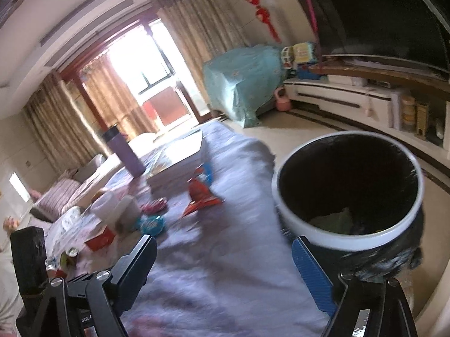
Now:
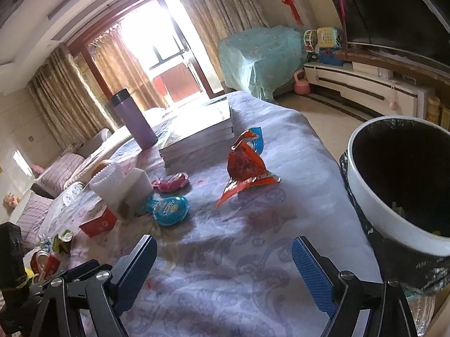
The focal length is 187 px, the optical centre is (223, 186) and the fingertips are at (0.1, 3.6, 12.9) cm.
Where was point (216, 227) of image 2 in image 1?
[182, 235]
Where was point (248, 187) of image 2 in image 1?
[203, 207]
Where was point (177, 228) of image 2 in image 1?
[157, 238]
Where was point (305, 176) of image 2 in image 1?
[241, 197]
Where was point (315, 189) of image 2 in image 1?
[245, 206]
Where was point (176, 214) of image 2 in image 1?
[155, 229]
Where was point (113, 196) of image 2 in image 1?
[111, 217]
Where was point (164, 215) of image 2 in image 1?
[148, 230]
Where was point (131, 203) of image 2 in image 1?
[125, 222]
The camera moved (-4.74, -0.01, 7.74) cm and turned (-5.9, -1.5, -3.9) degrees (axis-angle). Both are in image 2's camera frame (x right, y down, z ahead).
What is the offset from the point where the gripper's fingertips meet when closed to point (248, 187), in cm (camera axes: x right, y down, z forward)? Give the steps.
Match in image 1: (203, 207)
Lens distortion: small
Without the rotation = (203, 207) rotated by (5.9, 1.5, 3.9) degrees = (207, 186)
Disparity in x = 207 - 248 = -41 px
Pixels from centre = 207 - 223 = -16 px
Depth = (focal length · move right - pixels from centre · move ahead) / disparity = (187 · (-4.74) - (-16) · 7.74) / (-41) = (-886.38 - (-123.84)) / (-41) = -762.54 / (-41) = 18.6 cm
Right of the camera ≈ 2.6 cm
Down from the camera ≈ 0.2 cm
From the fingertips = (right, down, depth) - fingertips = (2.6, 0.2, 18.6) - (0.1, 3.6, 12.9) = (2.5, -3.4, 5.7) cm
Would the fingertips close on that exact spot? no
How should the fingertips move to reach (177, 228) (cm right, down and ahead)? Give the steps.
Match in image 1: (157, 238)
Lens distortion: too large to triangulate
Depth by eye ≈ 20.0 cm
Right of the camera ≈ -5.1 cm
Down from the camera ≈ 4.8 cm
From the fingertips = (right, down, depth) - fingertips = (-5.1, 4.8, 20.0) - (0.1, 3.6, 12.9) = (-5.2, 1.2, 7.1) cm
Would the fingertips close on that exact spot? no
